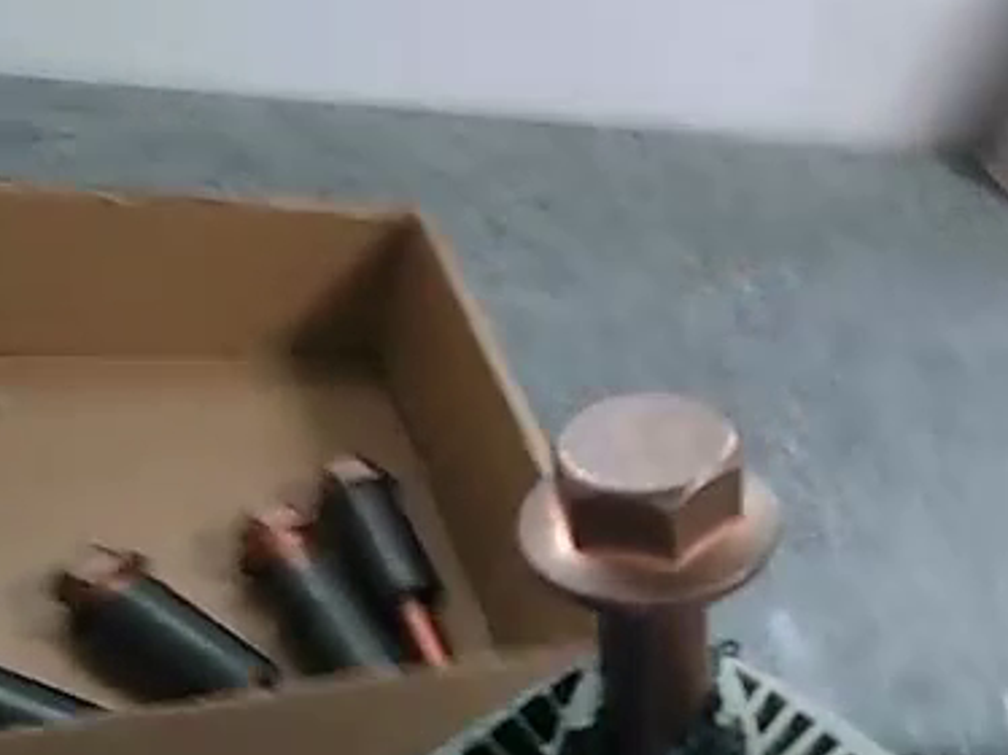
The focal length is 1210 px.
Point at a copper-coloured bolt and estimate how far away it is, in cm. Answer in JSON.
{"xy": [653, 521], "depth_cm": 8.7}
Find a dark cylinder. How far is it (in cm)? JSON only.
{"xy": [136, 629], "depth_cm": 24.9}
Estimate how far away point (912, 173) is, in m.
0.60
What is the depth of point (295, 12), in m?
0.44
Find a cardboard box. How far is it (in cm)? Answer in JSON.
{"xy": [60, 373], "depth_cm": 30.9}
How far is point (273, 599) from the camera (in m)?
0.28
